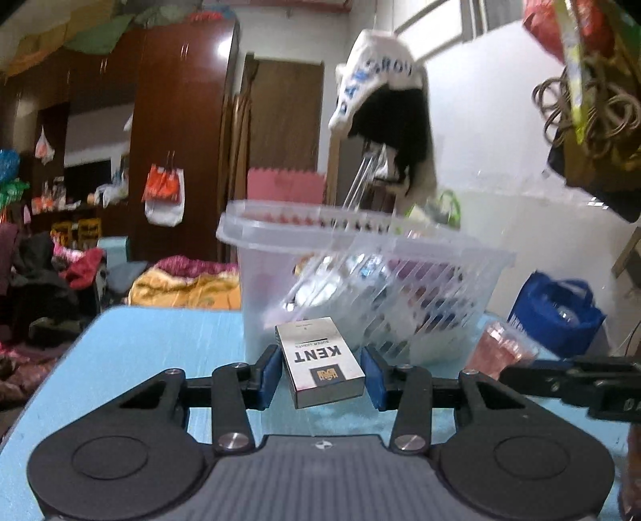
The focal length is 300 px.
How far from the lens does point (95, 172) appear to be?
2021 mm

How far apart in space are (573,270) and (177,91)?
2614mm

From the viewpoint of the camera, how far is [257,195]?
2.599 meters

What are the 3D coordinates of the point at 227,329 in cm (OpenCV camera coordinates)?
(-9.9, 4.7, 30.6)

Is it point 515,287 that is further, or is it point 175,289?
point 175,289

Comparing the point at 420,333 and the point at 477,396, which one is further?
the point at 420,333

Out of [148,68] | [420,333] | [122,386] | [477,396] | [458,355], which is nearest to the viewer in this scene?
[477,396]

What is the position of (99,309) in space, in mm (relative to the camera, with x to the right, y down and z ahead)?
(-693, 77, 751)

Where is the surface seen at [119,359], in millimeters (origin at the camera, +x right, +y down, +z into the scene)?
(-182, 67, 220)

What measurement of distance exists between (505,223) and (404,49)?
40.31 inches

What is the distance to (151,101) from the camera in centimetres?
176.1

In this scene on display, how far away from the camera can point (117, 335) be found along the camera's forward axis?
0.254 meters

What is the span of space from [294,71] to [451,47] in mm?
1946

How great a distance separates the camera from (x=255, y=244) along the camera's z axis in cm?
18.0

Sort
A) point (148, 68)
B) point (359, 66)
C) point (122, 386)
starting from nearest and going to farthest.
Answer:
point (122, 386) → point (359, 66) → point (148, 68)

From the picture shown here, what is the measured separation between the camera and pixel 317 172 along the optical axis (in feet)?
9.032

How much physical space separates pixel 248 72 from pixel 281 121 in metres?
0.624

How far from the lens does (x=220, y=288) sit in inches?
41.61

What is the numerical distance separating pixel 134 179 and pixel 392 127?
1.972 meters

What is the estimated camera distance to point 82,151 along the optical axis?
6.788 ft

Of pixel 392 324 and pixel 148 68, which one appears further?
pixel 148 68

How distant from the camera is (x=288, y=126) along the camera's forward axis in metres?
2.543

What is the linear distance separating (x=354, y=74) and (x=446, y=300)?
1183mm
